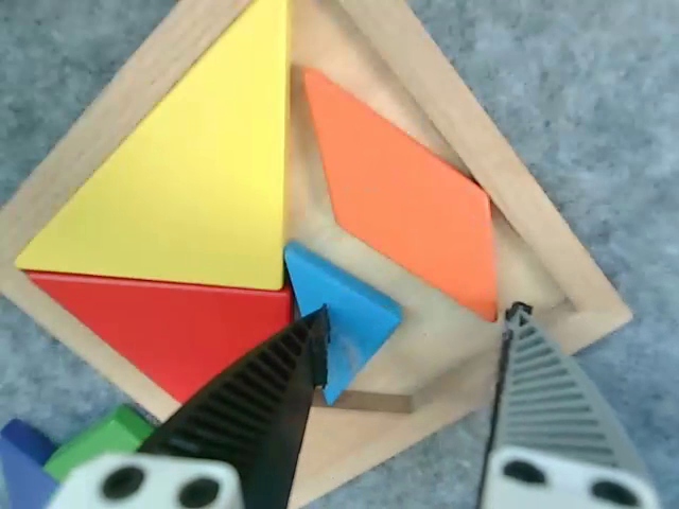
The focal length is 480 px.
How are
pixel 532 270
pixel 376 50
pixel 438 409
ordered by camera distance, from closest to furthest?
1. pixel 376 50
2. pixel 532 270
3. pixel 438 409

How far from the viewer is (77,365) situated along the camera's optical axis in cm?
14.4

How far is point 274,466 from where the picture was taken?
0.092 meters

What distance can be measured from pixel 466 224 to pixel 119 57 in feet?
0.284

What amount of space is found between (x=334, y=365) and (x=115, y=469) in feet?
0.226

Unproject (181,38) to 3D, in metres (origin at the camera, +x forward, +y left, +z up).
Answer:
(0.097, 0.032, 0.043)

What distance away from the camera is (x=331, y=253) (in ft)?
0.404

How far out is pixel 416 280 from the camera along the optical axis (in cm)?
12.4

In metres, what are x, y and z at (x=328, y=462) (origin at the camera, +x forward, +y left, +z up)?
(0.152, 0.003, -0.066)

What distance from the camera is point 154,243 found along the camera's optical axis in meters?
0.117

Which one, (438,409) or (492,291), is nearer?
(492,291)

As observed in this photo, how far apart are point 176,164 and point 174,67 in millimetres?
21

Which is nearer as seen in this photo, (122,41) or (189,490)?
(189,490)

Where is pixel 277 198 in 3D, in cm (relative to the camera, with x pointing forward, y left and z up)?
(11.0, 1.4, 1.3)

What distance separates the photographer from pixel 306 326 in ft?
0.387

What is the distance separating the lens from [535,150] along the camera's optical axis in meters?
0.109

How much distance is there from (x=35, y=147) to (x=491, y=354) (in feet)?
0.421

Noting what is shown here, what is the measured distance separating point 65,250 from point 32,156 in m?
0.024

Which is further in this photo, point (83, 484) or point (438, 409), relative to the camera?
point (438, 409)

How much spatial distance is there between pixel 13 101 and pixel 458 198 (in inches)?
4.18

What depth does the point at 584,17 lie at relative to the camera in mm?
98

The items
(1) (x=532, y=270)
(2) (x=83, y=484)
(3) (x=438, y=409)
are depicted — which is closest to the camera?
(2) (x=83, y=484)

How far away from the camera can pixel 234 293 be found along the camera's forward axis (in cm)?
12.1
